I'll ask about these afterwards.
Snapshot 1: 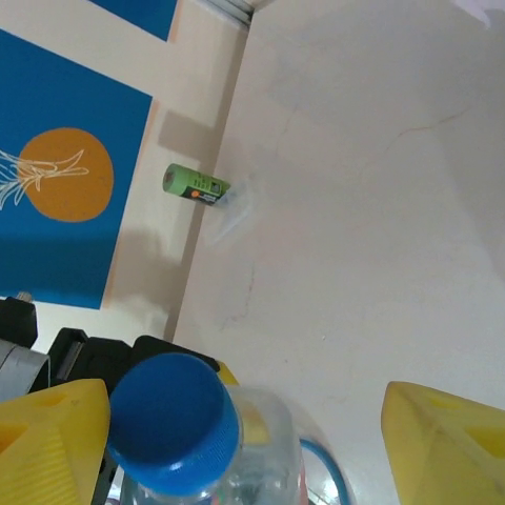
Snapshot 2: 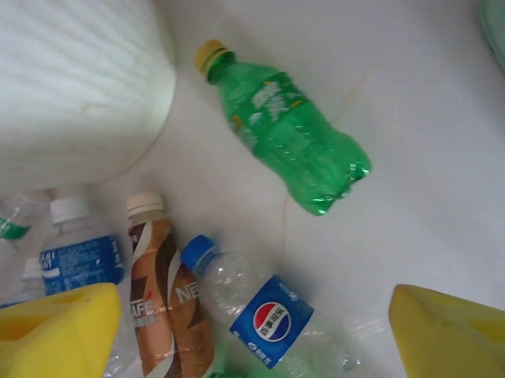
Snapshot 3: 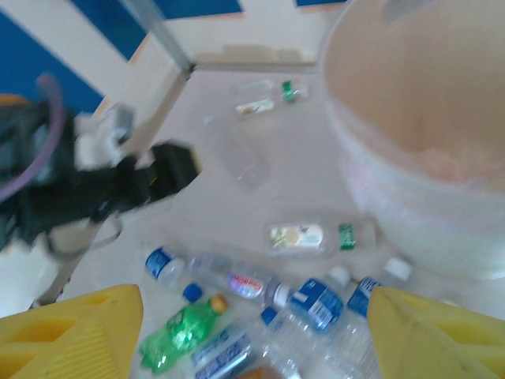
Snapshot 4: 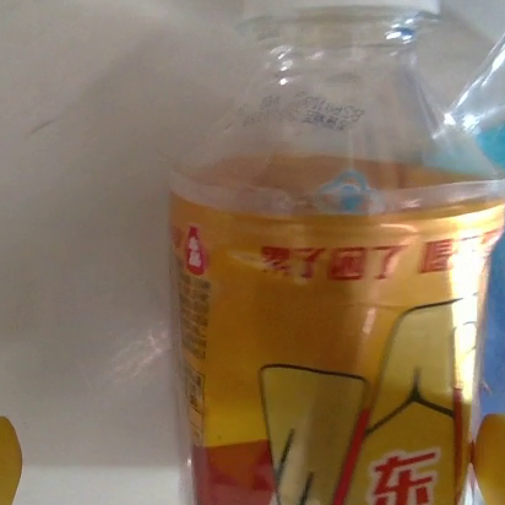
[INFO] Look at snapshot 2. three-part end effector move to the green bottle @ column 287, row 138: Right: 0.023 m, up: 0.007 m and forward: 0.139 m
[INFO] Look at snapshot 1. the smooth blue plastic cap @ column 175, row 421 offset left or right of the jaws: Left: 0.016 m
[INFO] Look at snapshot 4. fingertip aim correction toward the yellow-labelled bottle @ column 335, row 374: Right: 0.012 m and up: 0.028 m
